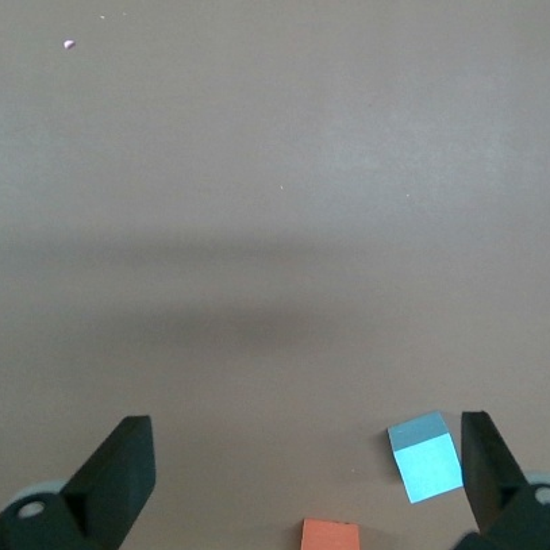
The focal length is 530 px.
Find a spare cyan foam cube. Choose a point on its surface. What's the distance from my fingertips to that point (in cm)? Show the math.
Where the fingertips would meet: at (309, 419), depth: about 16.4 cm
Spare cyan foam cube: at (425, 457), depth: about 53.1 cm
Ahead = object depth - fingertip depth = 53.1 - 16.4 = 36.7 cm
Right of the fingertips: about 9.3 cm
Down from the fingertips: about 17.3 cm
Distance = sqrt(ahead^2 + right^2 + down^2) = sqrt(36.7^2 + 9.3^2 + 17.3^2) = 41.6 cm
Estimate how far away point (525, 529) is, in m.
0.095
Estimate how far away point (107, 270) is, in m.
0.566
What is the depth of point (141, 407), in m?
0.577
